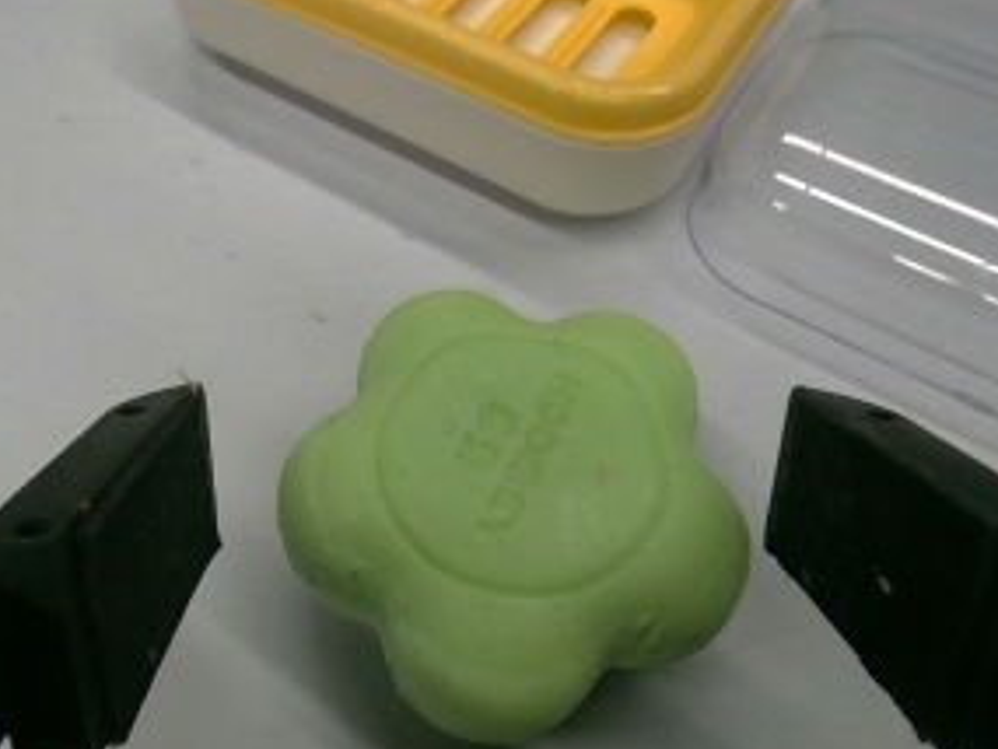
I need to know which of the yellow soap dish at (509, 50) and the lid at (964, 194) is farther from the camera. The lid
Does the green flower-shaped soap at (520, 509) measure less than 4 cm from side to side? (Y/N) N
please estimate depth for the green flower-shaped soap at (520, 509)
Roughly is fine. Around 10 cm
